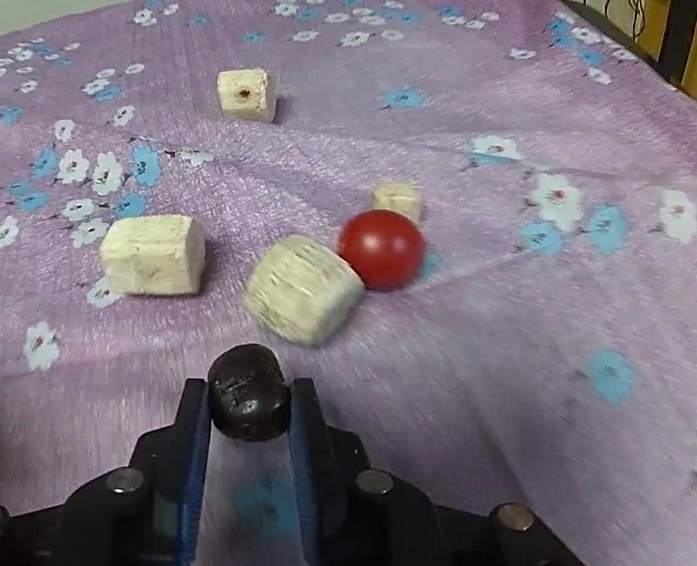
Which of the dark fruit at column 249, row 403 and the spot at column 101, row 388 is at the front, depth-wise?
the dark fruit at column 249, row 403
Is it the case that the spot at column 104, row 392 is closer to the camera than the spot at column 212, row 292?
yes
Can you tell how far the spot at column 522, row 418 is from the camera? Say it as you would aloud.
five inches
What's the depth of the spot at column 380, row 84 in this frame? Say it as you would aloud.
ten inches
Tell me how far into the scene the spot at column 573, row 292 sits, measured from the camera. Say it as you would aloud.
seven inches
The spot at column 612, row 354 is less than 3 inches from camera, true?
no
